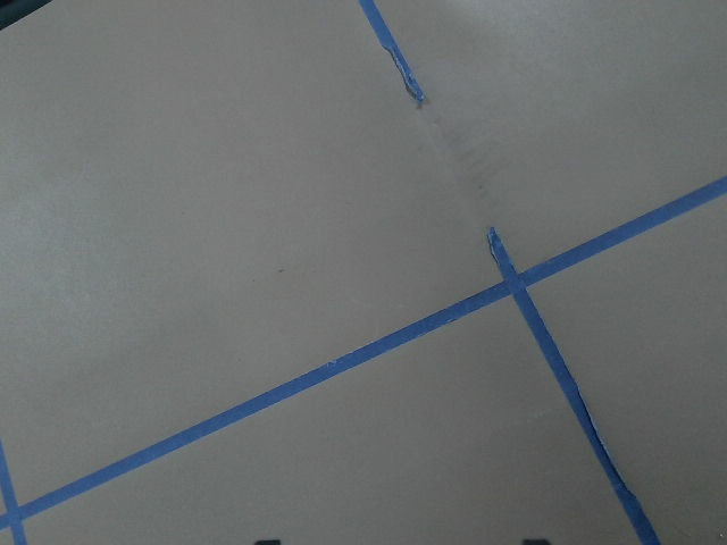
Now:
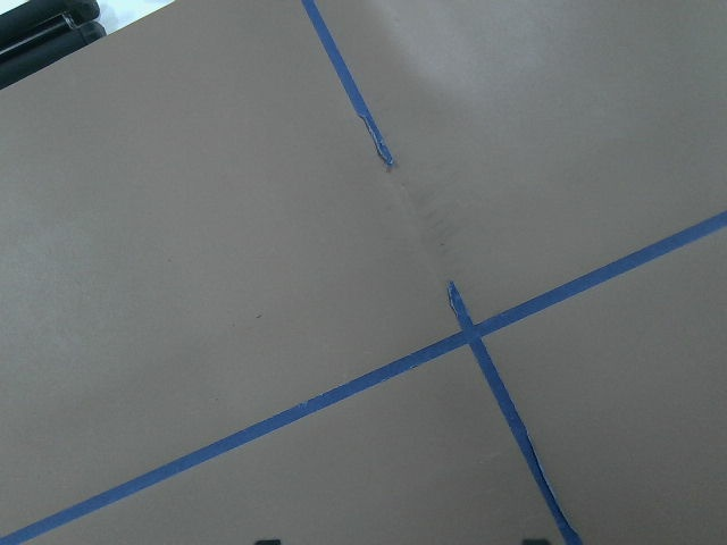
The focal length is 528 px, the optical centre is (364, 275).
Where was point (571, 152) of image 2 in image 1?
[624, 80]
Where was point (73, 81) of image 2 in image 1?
[70, 21]
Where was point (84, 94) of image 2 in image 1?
[83, 36]
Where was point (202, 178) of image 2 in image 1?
[214, 123]
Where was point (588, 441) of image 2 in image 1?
[646, 396]
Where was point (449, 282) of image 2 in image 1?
[489, 228]
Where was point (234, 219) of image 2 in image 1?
[251, 166]
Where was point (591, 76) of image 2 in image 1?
out of view
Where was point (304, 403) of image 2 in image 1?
[334, 362]
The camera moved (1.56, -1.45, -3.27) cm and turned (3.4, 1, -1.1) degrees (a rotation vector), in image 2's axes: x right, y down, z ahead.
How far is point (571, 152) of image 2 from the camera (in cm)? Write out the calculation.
Match in image 1: (624, 80)
Lens distortion: small
Without the rotation = (624, 80) rotated by (-3.4, -1, 1.1) degrees = (611, 121)
Disparity in x = 611 - 571 = 40 px
Pixels from centre = 611 - 364 = 247 px
Depth = (focal length × move right - pixels from centre × move ahead) / disparity = (528 × 1.56 - 247 × (-3.27)) / 40 = (823.68 - (-807.69)) / 40 = 1631.37 / 40 = 40.8 cm
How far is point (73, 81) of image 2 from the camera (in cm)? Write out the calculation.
Match in image 1: (70, 21)
Lens distortion: small
Without the rotation = (70, 21) rotated by (-3.4, -1, 1.1) degrees = (70, 51)
Disparity in y = 51 - 81 = -30 px
Pixels from centre = 51 - 275 = -224 px
Depth = (focal length × move down - pixels from centre × move ahead) / disparity = (528 × (-1.45) - (-224) × (-3.27)) / (-30) = (-765.6 - 732.48) / (-30) = -1498.08 / (-30) = 49.9 cm
